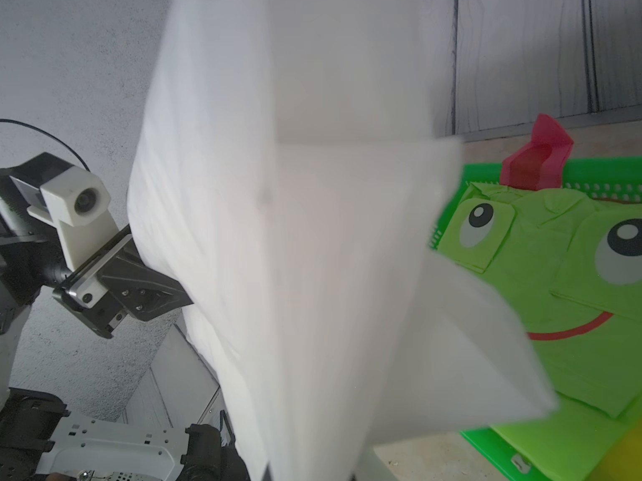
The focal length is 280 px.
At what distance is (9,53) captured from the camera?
1.603 ft

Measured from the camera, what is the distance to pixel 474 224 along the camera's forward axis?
0.34m

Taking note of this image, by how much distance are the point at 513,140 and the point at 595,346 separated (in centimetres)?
35.4

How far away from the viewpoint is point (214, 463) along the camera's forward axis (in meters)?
0.46

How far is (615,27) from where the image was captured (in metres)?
0.33

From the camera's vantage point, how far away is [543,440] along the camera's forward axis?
20.5 centimetres

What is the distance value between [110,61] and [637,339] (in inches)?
33.18

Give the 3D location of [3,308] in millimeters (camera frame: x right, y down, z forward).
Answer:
(-318, 63, 264)

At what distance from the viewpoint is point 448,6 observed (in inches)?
16.34

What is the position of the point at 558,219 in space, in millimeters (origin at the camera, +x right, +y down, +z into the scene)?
(220, -18, 272)

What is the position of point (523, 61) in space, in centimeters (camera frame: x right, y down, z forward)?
(27.5, -22.8, 40.6)

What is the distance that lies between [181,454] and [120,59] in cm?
70.9

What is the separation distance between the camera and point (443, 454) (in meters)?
0.32

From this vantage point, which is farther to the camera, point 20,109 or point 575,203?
point 20,109

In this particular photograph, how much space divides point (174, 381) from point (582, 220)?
0.86 metres

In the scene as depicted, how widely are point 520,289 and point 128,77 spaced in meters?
0.75

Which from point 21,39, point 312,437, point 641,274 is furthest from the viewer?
point 21,39

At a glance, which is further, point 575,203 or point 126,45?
point 126,45

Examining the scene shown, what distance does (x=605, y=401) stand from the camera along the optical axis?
0.20 metres

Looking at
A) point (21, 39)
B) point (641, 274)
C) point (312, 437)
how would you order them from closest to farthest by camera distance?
point (312, 437) < point (641, 274) < point (21, 39)

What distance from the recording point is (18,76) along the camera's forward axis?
0.50 metres

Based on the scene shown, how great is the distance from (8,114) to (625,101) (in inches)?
37.77

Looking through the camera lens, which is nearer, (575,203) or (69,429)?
(575,203)
